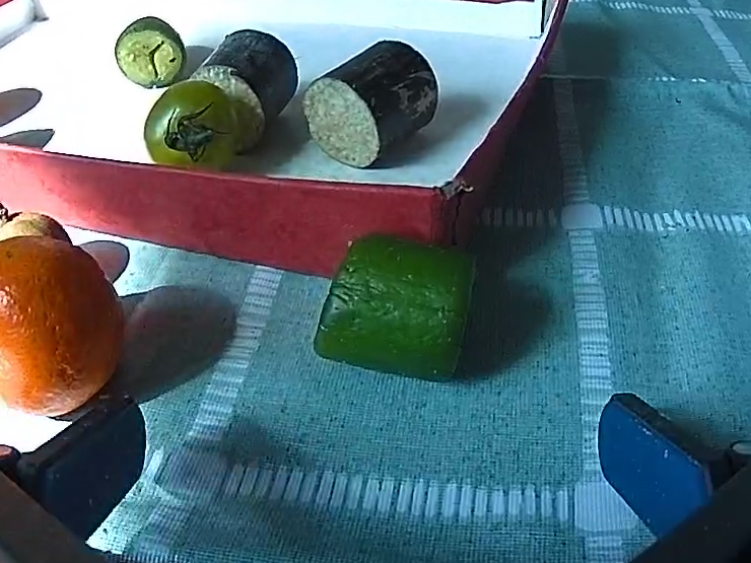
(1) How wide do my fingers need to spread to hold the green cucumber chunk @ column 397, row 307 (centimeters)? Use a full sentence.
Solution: The real-world width of the green cucumber chunk @ column 397, row 307 is close to 3.2 centimeters.
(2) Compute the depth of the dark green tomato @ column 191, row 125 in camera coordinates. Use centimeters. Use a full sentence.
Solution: The distance from the camera to the dark green tomato @ column 191, row 125 is 23.6 centimeters.
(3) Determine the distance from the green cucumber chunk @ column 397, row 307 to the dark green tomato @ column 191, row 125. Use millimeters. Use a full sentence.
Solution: A straight line from the green cucumber chunk @ column 397, row 307 to the dark green tomato @ column 191, row 125 would be 105 millimeters long.
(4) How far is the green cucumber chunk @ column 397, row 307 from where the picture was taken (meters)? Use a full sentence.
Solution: Along the camera's viewing axis, the green cucumber chunk @ column 397, row 307 is 0.167 meters out.
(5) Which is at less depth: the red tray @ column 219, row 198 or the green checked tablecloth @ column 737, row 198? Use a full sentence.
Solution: Between the red tray @ column 219, row 198 and the green checked tablecloth @ column 737, row 198, the one closer to the camera is the red tray.
